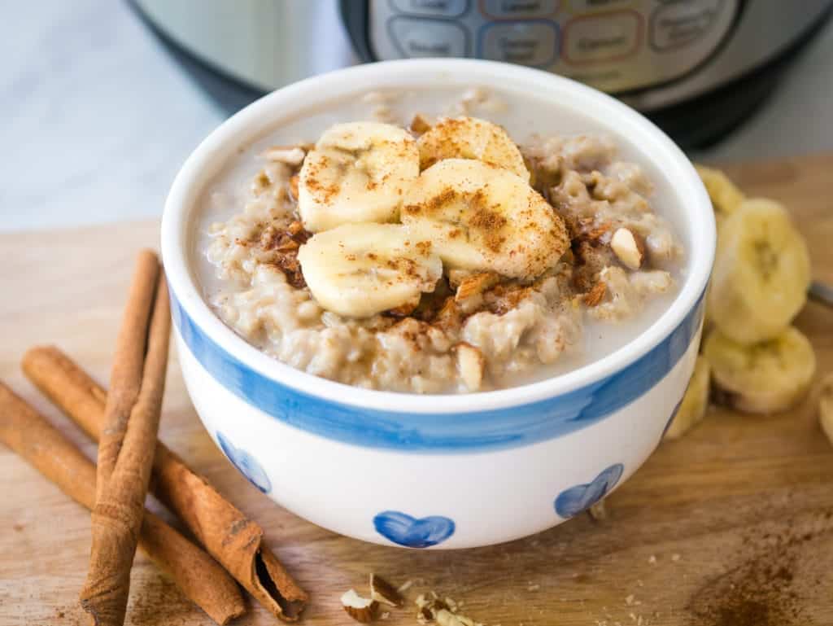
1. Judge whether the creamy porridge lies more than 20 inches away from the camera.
no
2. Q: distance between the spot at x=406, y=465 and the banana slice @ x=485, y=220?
2.5 inches
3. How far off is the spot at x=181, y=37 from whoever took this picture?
21.5 inches
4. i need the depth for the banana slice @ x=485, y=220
16.1 inches
